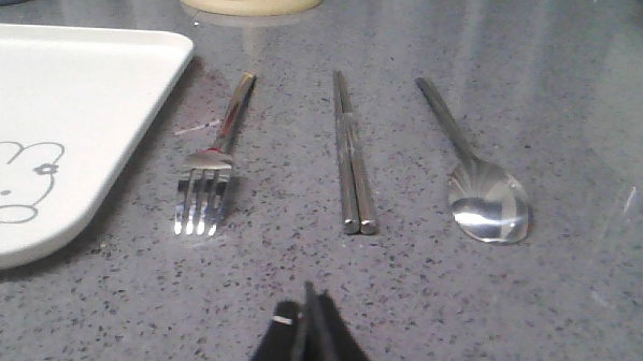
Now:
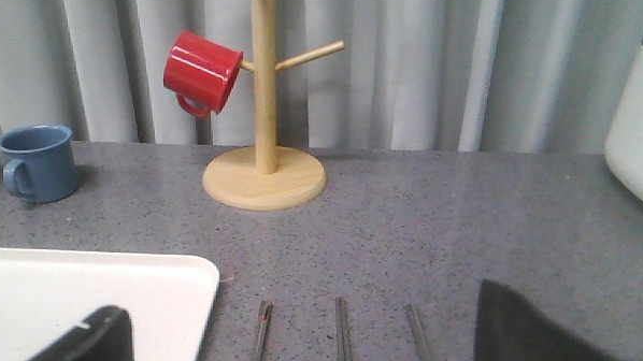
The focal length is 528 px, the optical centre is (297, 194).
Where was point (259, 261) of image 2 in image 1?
[243, 48]
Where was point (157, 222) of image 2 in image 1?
[124, 20]
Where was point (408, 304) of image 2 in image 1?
[418, 77]
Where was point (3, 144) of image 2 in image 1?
out of view
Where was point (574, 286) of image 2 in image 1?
[612, 68]
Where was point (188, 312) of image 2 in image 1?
[156, 77]
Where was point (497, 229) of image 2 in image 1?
[519, 31]
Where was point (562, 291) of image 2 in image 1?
[599, 71]
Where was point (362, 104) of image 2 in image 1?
out of view
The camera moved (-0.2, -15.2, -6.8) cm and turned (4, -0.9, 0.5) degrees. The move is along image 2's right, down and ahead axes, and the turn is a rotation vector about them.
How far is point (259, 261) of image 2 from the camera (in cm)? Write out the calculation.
Same point in image 1: (243, 48)
Lens distortion: small
With the camera's turn undone = (243, 48) rotated by (-4, 0.9, -0.5) degrees = (251, 88)
Disparity in y = 88 - 261 = -173 px
Pixels from centre = 88 - 194 = -106 px
Depth = (focal length × move down - pixels from centre × move ahead) / disparity = (528 × (-15.2) - (-106) × (-6.8)) / (-173) = (-8025.6 - 720.8) / (-173) = -8746.4 / (-173) = 50.6 cm
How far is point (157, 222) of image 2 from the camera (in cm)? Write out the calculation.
Same point in image 1: (124, 20)
Lens distortion: small
With the camera's turn undone = (124, 20) rotated by (-4, 0.9, -0.5) degrees = (135, 62)
Disparity in y = 62 - 222 = -160 px
Pixels from centre = 62 - 194 = -132 px
Depth = (focal length × move down - pixels from centre × move ahead) / disparity = (528 × (-15.2) - (-132) × (-6.8)) / (-160) = (-8025.6 - 897.6) / (-160) = -8923.2 / (-160) = 55.8 cm
